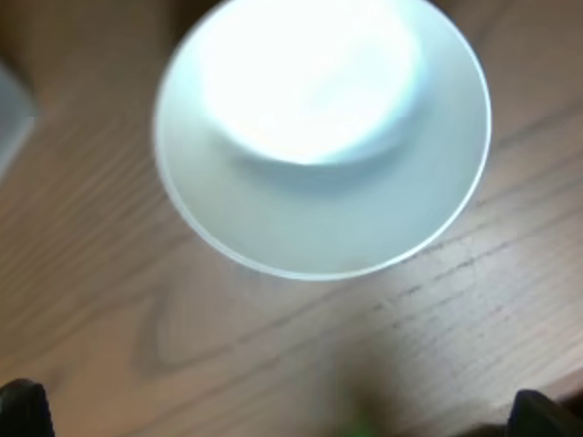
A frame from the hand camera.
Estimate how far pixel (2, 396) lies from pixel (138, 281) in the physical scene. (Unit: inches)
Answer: around 8.7 inches
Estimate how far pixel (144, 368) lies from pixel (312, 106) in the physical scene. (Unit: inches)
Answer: around 7.0 inches
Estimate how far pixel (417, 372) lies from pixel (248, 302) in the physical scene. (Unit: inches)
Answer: around 4.1 inches
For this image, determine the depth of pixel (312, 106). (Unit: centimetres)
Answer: around 25.9 centimetres
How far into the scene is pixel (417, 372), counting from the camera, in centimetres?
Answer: around 34.0 centimetres
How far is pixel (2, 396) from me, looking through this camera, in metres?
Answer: around 0.089 metres
